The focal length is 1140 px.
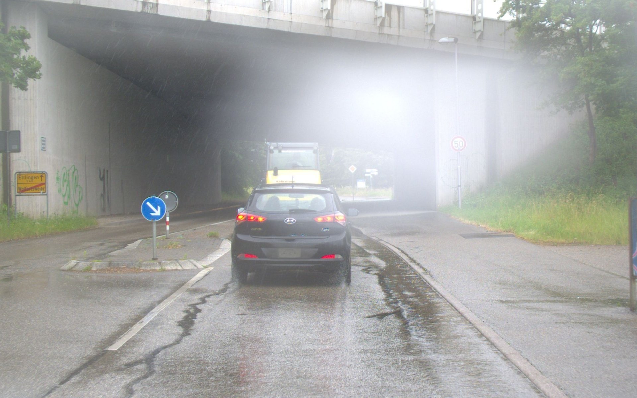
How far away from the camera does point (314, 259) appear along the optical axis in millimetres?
15464

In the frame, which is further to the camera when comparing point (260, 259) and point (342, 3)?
point (342, 3)

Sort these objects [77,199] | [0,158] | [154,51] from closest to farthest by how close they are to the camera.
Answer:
[0,158], [77,199], [154,51]

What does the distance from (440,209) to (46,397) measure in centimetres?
4017

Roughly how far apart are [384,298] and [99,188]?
106 ft

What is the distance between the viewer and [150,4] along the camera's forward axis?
130ft

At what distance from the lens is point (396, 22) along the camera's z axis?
45.0 metres

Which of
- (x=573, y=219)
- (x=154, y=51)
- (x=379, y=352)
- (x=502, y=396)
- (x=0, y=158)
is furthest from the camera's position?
(x=154, y=51)

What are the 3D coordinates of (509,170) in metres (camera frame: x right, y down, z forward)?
(8.31, -1.06, 48.90)

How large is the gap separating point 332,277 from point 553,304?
3.51 meters

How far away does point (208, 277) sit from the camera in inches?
686

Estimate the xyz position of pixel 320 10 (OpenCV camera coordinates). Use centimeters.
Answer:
(14, -697, 4308)

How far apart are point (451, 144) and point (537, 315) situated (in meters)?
35.1

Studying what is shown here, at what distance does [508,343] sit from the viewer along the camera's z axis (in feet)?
34.3

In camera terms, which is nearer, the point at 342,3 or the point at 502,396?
the point at 502,396

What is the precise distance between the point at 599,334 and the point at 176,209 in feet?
31.8

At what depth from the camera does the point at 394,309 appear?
522 inches

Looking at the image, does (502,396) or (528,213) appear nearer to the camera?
(502,396)

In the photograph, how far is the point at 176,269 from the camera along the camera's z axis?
739 inches

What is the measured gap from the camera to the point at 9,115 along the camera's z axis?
37.7 m

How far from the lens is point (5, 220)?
3404cm

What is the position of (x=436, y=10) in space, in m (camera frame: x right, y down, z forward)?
(4.87, -7.43, 46.07)

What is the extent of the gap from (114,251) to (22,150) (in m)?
16.4
